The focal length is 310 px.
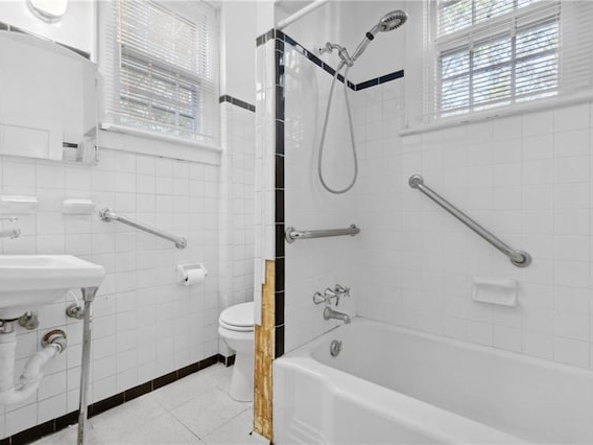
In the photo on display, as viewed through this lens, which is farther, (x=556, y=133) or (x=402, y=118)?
(x=402, y=118)

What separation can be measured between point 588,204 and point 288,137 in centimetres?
123

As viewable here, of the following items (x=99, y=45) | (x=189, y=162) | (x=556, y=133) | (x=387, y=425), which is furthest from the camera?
(x=189, y=162)

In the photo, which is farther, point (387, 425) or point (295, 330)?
point (295, 330)

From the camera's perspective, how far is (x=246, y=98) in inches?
89.7

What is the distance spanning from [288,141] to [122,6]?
1.33 m

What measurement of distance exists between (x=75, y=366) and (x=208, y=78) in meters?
1.88

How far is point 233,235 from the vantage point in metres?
2.17

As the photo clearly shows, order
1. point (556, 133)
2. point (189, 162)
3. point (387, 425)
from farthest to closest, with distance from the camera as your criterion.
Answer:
point (189, 162) → point (556, 133) → point (387, 425)

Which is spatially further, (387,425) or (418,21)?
(418,21)

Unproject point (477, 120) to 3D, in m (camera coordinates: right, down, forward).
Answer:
(0.84, -0.47, 1.45)

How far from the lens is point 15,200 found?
132 cm

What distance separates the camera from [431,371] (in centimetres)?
154

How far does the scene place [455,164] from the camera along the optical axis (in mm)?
1526

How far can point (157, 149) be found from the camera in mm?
1828

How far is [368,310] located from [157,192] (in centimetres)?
143

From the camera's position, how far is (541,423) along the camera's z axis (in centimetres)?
125

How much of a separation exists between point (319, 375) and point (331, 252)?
65 centimetres

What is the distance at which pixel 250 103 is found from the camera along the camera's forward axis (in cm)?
230

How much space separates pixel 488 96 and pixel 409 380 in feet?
4.69

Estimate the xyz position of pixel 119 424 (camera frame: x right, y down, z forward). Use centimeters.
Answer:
(-88, 100, 154)

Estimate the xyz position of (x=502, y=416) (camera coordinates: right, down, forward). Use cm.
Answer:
(88, 83, 133)

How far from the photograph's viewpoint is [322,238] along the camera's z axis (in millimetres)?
1587
